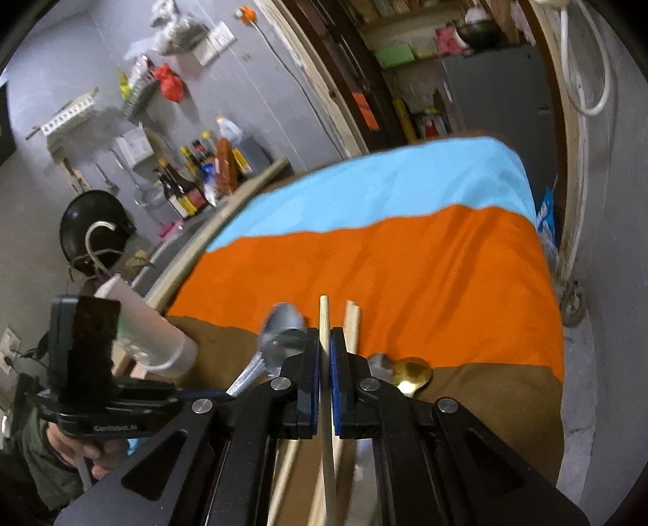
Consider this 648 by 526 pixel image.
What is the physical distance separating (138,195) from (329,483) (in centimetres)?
114.3

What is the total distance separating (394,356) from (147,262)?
899 mm

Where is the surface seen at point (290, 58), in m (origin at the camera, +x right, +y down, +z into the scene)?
(-0.093, -0.593, 0.543)

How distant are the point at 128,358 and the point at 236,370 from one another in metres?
0.365

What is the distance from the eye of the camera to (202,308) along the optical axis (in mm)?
321

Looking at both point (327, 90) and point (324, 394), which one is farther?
point (327, 90)

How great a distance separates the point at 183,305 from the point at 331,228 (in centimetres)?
26.6

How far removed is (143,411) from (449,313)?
219 mm

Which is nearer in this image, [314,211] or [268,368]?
[268,368]

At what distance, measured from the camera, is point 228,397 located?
0.534ft

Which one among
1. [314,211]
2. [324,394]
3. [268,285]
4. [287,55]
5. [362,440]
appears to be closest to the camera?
[324,394]

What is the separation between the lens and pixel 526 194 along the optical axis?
8.18 inches

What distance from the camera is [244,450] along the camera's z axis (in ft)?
0.155

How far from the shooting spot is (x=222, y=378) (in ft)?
0.678

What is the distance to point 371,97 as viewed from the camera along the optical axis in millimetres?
1165

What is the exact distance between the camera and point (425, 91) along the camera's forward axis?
4.561 ft

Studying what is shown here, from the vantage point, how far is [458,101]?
28.62 inches

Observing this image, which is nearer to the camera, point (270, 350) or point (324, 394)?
point (324, 394)

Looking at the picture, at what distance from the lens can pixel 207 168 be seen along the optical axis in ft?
2.677

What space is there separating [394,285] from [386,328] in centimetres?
4.0

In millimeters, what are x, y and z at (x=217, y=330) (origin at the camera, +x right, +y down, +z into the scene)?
(-125, 79, 268)

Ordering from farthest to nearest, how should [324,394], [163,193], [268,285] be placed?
1. [163,193]
2. [268,285]
3. [324,394]

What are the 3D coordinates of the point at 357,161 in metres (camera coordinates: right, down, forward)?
(0.053, -0.159, 0.371)
